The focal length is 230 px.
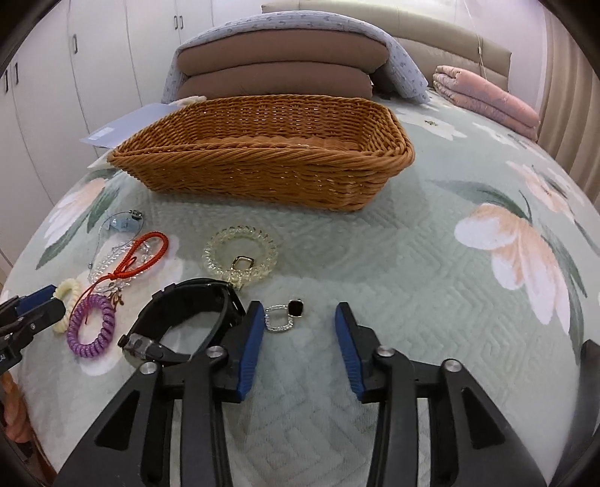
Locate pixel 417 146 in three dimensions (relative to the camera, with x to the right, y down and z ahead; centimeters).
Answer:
(18.2, -15.9, 29.4)

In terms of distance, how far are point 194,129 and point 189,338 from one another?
295mm

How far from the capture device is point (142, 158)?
14.6cm

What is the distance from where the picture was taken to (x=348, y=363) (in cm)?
8.5

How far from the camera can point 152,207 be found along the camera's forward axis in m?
0.203

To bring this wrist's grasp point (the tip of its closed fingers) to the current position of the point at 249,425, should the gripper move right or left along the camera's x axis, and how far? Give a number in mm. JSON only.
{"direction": "left", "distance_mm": 25}

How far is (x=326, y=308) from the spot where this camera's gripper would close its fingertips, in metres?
0.015

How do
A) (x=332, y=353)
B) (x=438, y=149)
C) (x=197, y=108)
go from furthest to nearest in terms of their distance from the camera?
(x=438, y=149)
(x=197, y=108)
(x=332, y=353)

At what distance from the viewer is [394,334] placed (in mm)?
116

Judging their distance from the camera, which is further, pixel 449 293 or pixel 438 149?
pixel 438 149

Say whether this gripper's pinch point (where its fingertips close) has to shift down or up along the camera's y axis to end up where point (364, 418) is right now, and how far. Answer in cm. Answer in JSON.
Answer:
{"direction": "down", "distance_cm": 4.6}

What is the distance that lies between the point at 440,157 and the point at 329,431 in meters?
0.349

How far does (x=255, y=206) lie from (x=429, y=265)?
0.480 ft

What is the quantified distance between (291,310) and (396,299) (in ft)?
0.213

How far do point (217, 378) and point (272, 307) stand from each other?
0.217 ft

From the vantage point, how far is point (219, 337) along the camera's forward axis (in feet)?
0.314

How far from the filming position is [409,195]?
0.666 feet

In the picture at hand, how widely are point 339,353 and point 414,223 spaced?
0.126 m

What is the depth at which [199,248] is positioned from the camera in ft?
0.535

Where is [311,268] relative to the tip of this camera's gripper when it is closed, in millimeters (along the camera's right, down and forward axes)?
(7, -24, 20)

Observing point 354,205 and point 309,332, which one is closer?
point 309,332

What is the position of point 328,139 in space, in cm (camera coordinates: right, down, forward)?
(3.7, -13.6, 26.2)

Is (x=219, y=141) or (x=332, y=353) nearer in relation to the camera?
(x=332, y=353)

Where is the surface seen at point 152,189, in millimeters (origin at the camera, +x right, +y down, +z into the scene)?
(-159, -65, 208)

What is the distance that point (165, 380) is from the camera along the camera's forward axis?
0.062 metres

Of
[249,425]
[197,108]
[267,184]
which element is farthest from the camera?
[197,108]

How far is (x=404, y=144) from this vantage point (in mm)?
136
